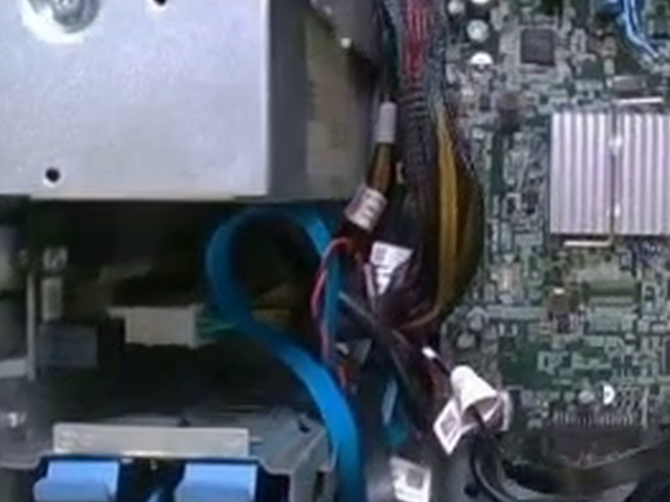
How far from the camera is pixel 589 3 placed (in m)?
0.333

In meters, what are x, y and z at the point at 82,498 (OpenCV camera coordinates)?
(-0.054, 0.053, 0.223)

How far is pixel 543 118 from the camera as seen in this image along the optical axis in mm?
338

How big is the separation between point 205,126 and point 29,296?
0.064 metres

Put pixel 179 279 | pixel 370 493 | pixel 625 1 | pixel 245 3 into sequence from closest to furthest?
1. pixel 245 3
2. pixel 370 493
3. pixel 179 279
4. pixel 625 1

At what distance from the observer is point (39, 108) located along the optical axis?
216 millimetres

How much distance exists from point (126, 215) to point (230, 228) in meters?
0.030

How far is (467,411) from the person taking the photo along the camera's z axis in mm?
263

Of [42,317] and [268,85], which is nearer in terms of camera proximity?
[268,85]

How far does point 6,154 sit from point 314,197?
0.075 meters

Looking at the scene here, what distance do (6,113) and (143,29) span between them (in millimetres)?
34

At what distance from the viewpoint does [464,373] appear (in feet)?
0.874

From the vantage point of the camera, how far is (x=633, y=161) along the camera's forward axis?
0.327m

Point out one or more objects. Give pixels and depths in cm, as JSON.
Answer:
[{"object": "green motherboard", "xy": [661, 335], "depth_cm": 33.6}]

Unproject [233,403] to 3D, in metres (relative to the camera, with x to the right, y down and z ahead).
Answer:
(-0.026, 0.039, 0.264)

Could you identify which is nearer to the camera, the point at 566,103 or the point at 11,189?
the point at 11,189

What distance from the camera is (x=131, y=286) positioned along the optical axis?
279mm

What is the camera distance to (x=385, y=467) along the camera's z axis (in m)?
0.256
